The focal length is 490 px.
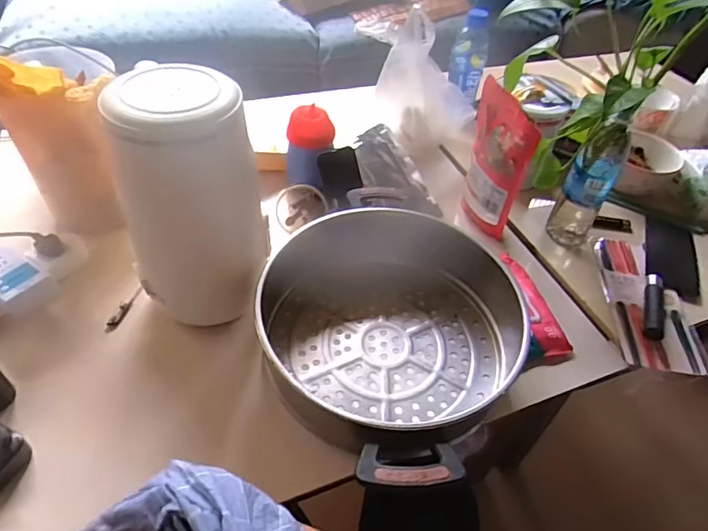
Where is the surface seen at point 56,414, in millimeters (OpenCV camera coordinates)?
(-333, 167, 561)

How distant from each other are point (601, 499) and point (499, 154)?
93.8 cm

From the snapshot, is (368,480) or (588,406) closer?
(368,480)

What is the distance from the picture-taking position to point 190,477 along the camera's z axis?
32.1cm

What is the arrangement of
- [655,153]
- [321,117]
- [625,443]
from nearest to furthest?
[321,117] < [655,153] < [625,443]

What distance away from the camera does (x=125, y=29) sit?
148.3cm

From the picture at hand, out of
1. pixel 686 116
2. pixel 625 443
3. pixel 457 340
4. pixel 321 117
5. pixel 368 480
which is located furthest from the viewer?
pixel 625 443

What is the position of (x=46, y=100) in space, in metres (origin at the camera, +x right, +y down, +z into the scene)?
(-0.366, -0.196, 0.588)

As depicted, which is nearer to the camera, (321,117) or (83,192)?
(83,192)

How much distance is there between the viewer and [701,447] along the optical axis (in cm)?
103.3

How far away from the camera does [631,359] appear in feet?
2.120

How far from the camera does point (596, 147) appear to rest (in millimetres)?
683

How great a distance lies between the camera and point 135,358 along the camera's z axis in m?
0.613

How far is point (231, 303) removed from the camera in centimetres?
62.0

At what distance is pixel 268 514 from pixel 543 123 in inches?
29.03

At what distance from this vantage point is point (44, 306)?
2.062 feet

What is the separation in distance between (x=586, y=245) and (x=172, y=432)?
0.664m

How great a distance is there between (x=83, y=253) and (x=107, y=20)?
1.119m

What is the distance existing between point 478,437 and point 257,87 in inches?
53.97

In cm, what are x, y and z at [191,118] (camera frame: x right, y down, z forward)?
(-15.4, -14.0, 46.8)

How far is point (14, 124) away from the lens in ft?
1.999

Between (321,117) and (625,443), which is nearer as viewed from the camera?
(321,117)

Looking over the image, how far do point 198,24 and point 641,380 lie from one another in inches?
61.37
